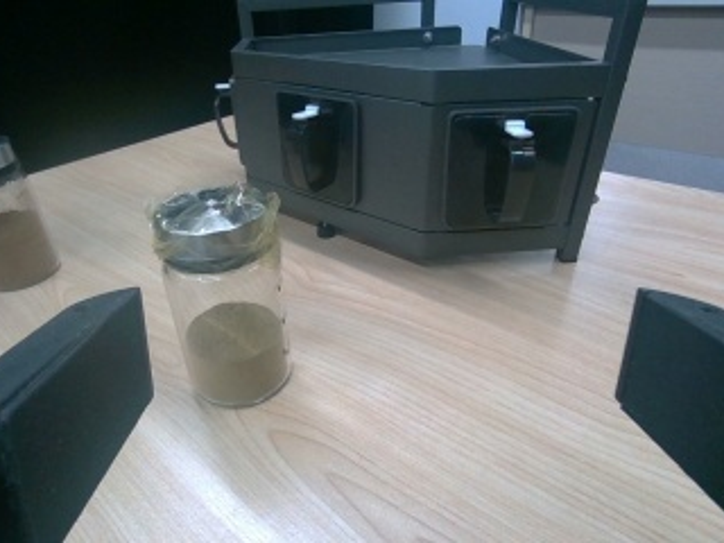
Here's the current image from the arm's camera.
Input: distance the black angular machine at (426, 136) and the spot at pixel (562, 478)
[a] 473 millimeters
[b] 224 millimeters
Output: b
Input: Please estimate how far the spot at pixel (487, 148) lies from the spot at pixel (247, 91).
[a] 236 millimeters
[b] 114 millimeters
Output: a
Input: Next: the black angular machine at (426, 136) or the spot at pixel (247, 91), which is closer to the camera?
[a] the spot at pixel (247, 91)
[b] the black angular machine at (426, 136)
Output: b
